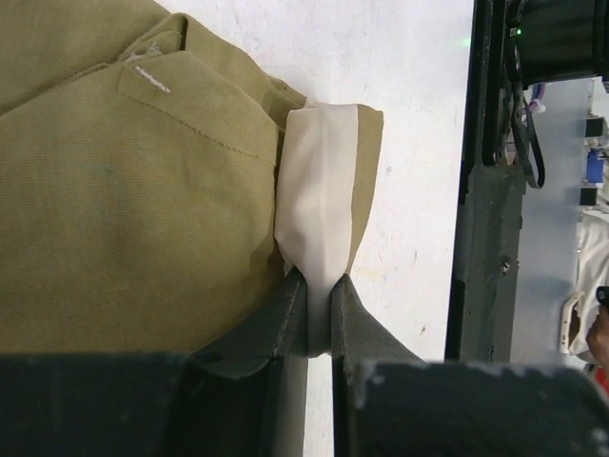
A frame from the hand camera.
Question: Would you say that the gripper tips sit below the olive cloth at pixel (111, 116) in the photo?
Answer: yes

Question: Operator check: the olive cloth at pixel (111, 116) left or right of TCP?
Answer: left

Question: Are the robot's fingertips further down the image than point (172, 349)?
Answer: no

